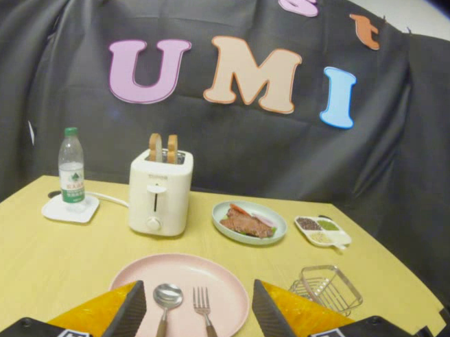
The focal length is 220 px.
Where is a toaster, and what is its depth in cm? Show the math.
Position in the image: (160, 179)
Edge pixels: (129, 188), (188, 195)
Apparent size = sqrt((188 - 129)**2 + (195 - 188)**2) = 59 px
True size ~ 11.6 cm
Distance from the camera = focal length * true size / apparent size = 220 * 11.6 / 59 = 43.3 cm
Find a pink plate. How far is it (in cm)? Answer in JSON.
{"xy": [184, 270], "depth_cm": 36.4}
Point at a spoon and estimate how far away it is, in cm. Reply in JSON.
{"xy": [166, 292], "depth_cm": 30.8}
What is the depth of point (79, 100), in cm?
68.5
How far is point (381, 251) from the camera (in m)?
0.546
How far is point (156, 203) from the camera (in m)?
0.422
